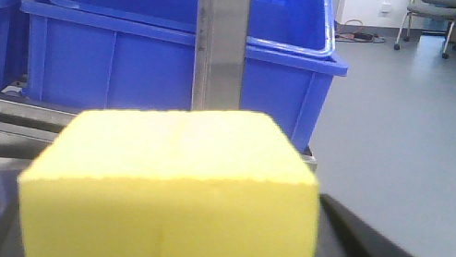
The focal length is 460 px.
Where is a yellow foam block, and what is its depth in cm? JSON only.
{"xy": [168, 223], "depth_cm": 7.5}
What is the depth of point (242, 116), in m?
0.103
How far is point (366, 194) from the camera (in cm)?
194.3
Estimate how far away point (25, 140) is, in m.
0.652
